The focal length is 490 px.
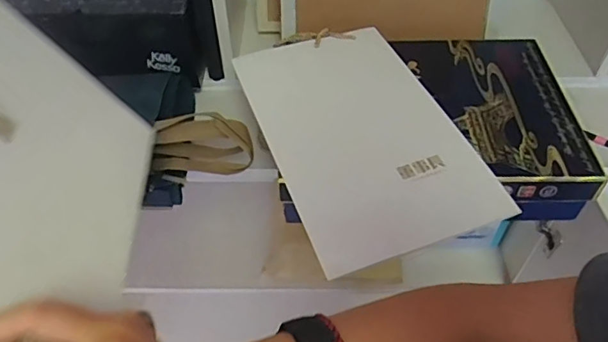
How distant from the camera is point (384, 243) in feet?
1.657

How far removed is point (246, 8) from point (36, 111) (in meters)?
0.590

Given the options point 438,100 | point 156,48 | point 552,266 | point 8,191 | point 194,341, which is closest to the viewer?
point 8,191

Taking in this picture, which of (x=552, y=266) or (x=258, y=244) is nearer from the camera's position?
(x=552, y=266)

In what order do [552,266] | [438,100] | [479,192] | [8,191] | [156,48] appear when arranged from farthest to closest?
[552,266] > [156,48] > [438,100] > [479,192] > [8,191]

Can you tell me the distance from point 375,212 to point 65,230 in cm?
30.2

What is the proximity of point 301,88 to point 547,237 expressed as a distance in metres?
0.483

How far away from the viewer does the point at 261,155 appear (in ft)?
2.276

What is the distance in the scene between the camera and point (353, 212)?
1.733 ft

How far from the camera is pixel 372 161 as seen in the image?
22.23 inches

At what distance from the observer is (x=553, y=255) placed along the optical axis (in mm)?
797

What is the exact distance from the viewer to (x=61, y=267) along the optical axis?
0.341 metres

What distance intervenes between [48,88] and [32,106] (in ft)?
0.078

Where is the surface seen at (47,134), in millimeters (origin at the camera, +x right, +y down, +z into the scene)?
(-187, -27, 361)

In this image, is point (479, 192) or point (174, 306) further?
point (174, 306)

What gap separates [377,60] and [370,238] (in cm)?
28.6

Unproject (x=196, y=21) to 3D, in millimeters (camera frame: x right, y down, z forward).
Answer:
(-155, -215, 711)

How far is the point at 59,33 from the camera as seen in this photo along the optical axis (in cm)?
67.4

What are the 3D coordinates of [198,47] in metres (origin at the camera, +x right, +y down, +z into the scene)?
(-0.159, -0.186, 0.744)

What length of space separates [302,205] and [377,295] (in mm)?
546

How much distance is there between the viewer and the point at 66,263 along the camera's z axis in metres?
0.345

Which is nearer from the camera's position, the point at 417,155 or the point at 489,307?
the point at 489,307

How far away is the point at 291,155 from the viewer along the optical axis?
1.871 feet
